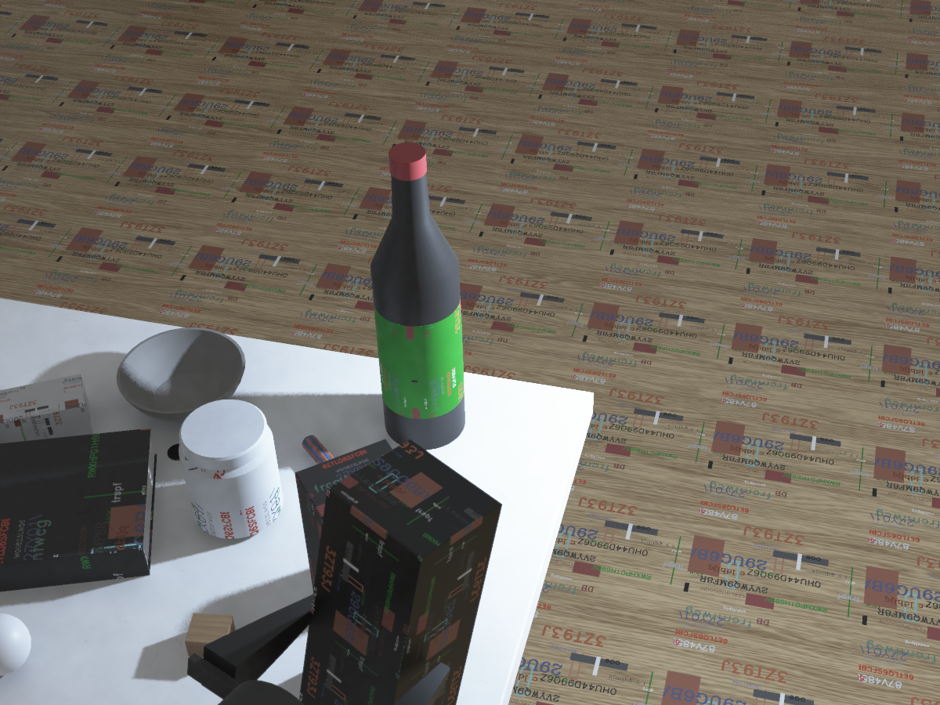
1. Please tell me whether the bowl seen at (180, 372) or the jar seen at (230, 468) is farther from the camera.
the bowl
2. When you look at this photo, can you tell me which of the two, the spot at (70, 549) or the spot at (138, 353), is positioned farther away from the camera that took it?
the spot at (138, 353)
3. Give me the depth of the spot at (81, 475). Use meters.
1.262 m
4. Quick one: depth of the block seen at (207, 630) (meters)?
1.149 m
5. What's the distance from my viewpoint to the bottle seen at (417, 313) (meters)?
1.214 m
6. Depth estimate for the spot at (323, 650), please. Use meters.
0.805 m
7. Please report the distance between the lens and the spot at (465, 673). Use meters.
1.136 m
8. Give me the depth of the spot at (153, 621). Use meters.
1.183 m
